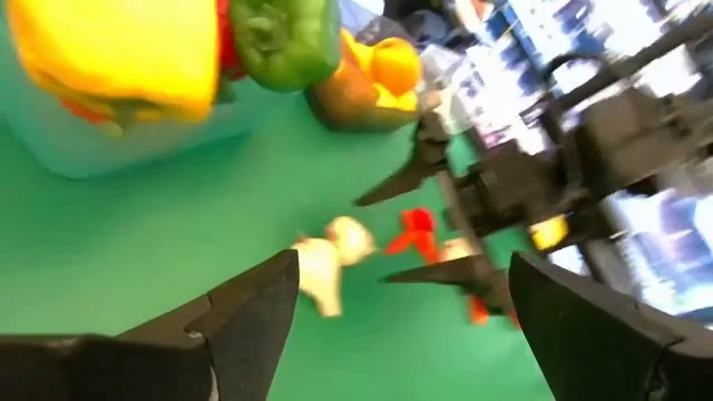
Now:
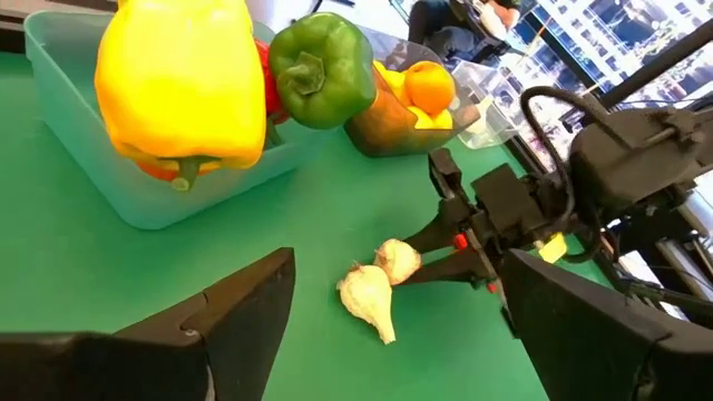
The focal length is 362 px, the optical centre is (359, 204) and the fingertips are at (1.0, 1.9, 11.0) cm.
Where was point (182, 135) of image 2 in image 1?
[115, 72]
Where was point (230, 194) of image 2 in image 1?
[171, 150]
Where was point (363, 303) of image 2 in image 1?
[306, 276]
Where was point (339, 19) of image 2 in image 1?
out of view
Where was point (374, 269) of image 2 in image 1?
[322, 242]
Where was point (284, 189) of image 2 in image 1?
[234, 153]
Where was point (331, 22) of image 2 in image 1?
out of view
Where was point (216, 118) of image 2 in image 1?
[158, 59]
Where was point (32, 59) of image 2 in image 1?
out of view
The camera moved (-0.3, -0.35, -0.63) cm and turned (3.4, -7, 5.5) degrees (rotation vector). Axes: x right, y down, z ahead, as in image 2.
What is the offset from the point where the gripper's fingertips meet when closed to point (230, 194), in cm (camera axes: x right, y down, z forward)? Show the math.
Same point in image 1: (171, 150)
Lens distortion: small
Without the rotation = (171, 150) rotated by (-3.4, 7, -5.5) degrees = (222, 189)
Disparity in x = 222 - 230 = -8 px, too small to triangulate
Estimated depth ≈ 26.7 cm
Right of the camera = (x - centre x) * depth / focal length = (230 - 359) * 26.7 / 362 = -9.5 cm
Down from the camera = (y - centre y) * depth / focal length = (194 - 204) * 26.7 / 362 = -0.7 cm
Offset = (right, down, depth) - fingertips = (-9.5, -0.7, 26.7) - (1.0, 1.9, 11.0) = (-10.5, -2.6, 15.7) cm
Between the fingers? no
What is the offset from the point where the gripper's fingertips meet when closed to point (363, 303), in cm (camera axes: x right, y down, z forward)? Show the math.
Same point in image 1: (306, 276)
Lens distortion: small
Without the rotation = (306, 276) rotated by (-3.4, 7, -5.5) degrees = (358, 301)
Disparity in x = 358 - 363 = -5 px, too small to triangulate
Estimated depth ≈ 27.2 cm
Right of the camera = (x - centre x) * depth / focal length = (363 - 359) * 27.2 / 362 = 0.3 cm
Down from the camera = (y - centre y) * depth / focal length = (303 - 204) * 27.2 / 362 = 7.4 cm
Offset = (right, down, depth) - fingertips = (0.3, 7.4, 27.2) - (1.0, 1.9, 11.0) = (-0.7, 5.5, 16.2) cm
Between the fingers? no
